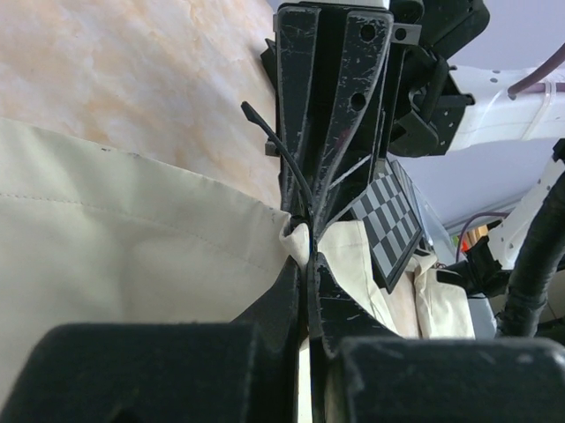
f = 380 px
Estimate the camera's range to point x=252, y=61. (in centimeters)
about 42 cm
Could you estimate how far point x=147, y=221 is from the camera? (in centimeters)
about 20 cm
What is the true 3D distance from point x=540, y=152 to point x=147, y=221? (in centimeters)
about 90 cm
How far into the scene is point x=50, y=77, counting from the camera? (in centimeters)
about 20 cm
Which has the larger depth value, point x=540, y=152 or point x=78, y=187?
point x=540, y=152
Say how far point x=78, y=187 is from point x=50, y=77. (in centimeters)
about 7 cm
